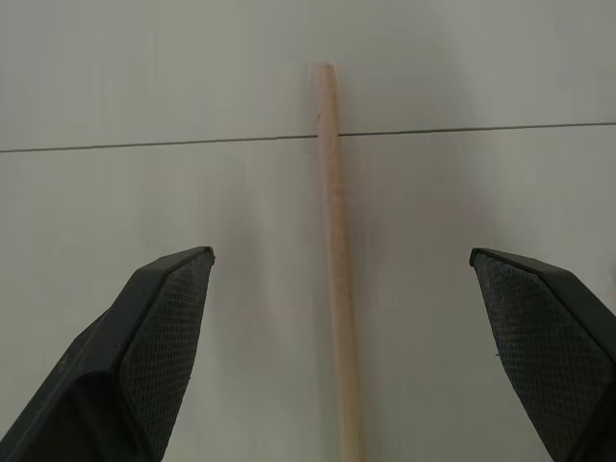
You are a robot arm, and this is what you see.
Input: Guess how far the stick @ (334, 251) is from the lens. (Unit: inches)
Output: 5.4
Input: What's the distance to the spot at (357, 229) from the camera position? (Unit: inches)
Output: 5.4
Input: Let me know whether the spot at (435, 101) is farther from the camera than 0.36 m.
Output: No.
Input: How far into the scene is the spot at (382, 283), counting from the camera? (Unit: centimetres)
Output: 12.9
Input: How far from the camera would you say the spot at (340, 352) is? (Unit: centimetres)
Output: 12.6
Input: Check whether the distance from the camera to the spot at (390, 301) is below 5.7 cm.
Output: No.
